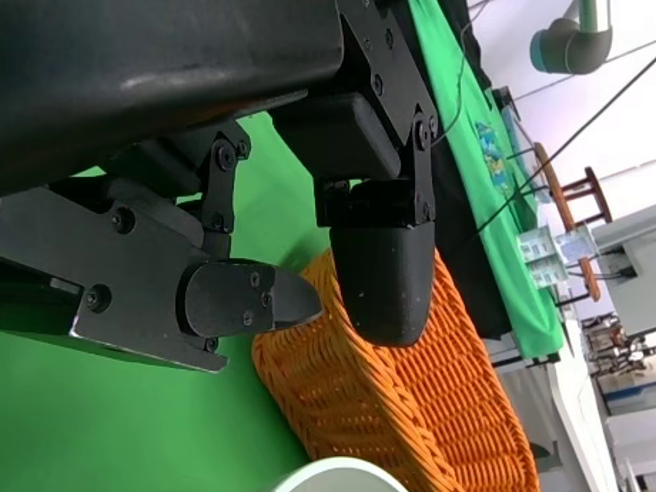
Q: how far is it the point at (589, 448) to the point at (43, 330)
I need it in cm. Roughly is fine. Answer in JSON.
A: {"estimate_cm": 123}
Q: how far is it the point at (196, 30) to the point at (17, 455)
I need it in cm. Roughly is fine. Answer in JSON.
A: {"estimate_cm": 19}
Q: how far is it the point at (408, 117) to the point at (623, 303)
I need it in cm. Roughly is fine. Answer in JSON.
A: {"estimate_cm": 133}
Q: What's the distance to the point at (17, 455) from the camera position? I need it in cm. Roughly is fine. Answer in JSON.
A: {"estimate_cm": 20}
